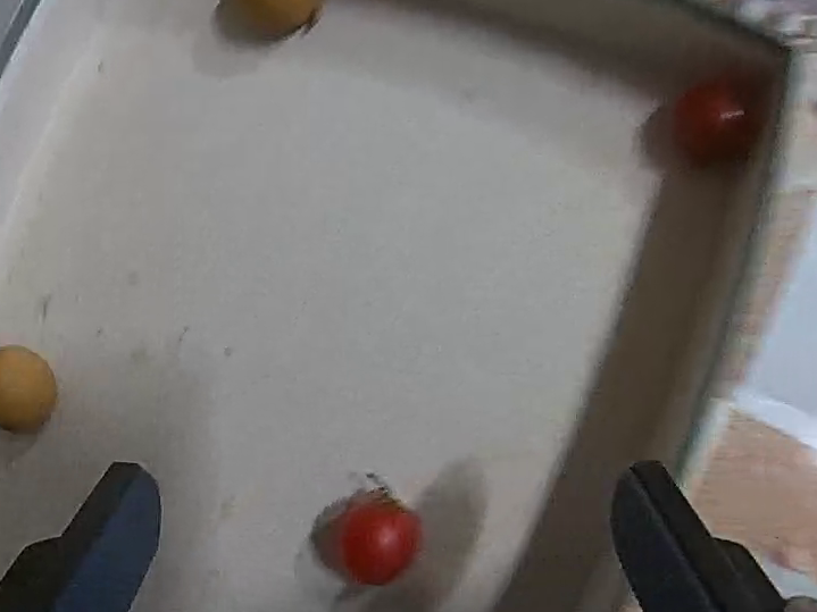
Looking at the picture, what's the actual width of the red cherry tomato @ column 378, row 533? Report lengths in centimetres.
~1.9 centimetres
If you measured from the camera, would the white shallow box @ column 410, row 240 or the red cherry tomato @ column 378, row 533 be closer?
the red cherry tomato
